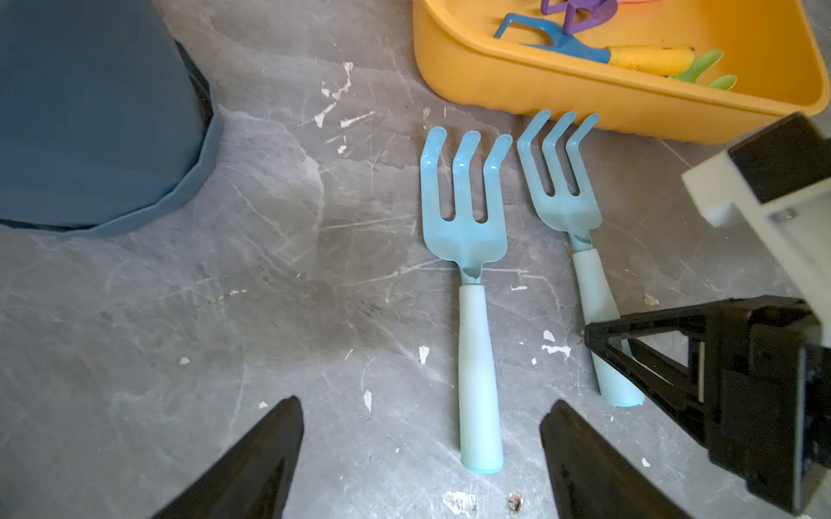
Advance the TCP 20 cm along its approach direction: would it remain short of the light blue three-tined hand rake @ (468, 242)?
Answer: no
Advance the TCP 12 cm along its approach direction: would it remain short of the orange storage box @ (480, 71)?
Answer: yes
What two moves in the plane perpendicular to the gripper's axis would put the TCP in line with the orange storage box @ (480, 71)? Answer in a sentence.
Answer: Shift 4.1 cm to the right and 10.1 cm up.
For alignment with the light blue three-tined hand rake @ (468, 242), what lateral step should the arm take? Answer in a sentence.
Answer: It comes to 3.7 cm to the right.
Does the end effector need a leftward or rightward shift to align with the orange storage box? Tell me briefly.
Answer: Right, I think.
